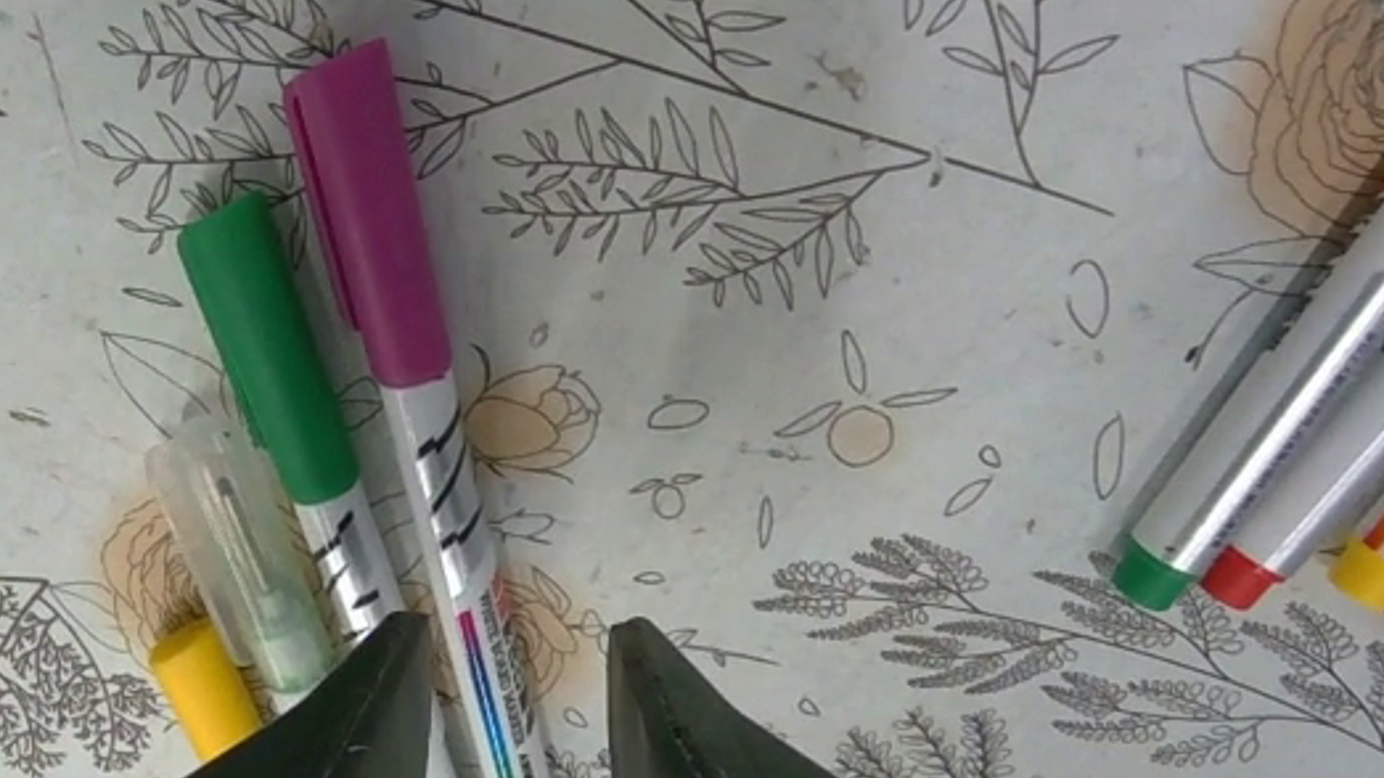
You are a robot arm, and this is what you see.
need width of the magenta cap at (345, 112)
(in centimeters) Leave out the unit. 1.3
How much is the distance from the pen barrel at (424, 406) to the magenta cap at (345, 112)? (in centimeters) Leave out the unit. 3.9
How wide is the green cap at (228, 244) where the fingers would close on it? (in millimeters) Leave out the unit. 12
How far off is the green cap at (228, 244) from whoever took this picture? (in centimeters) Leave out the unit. 14.0
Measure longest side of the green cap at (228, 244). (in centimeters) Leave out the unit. 4.1
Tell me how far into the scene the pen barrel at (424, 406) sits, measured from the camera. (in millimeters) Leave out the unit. 152
